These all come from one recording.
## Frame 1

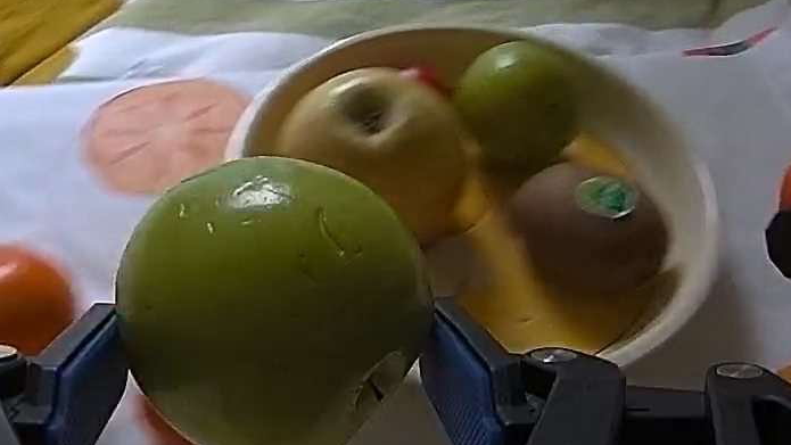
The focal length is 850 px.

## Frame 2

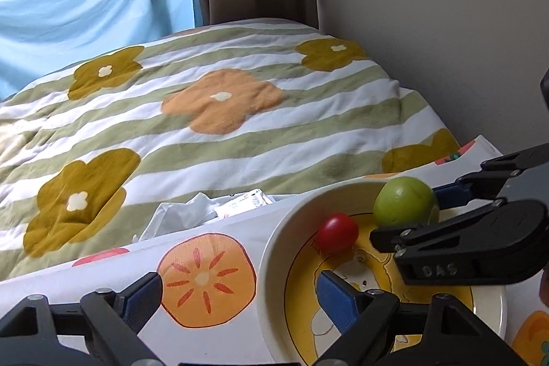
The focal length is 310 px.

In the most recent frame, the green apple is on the right.
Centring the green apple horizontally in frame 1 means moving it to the right.
